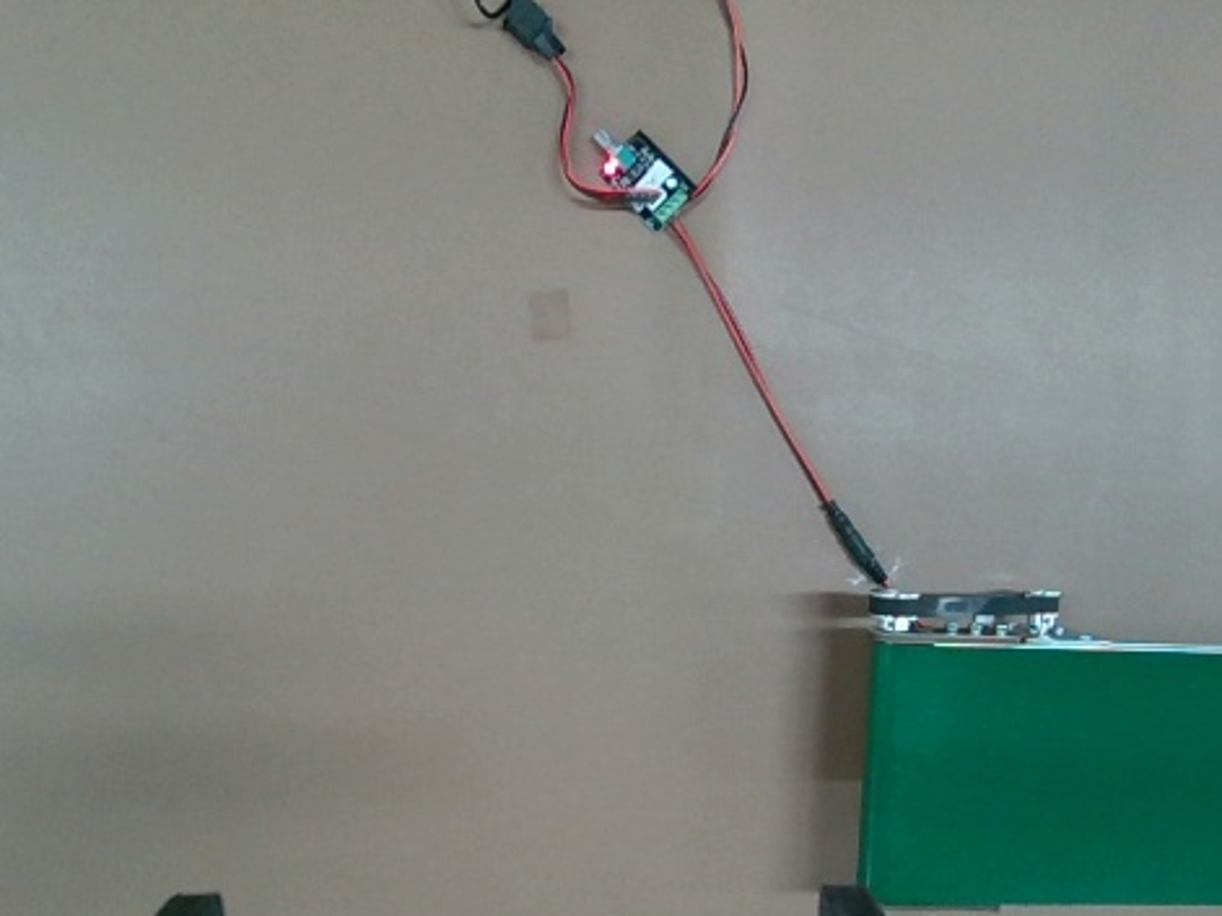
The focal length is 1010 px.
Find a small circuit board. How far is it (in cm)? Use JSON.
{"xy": [639, 164], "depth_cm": 58.4}
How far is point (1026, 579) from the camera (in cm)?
62.5
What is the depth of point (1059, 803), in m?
0.564
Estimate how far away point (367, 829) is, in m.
0.611
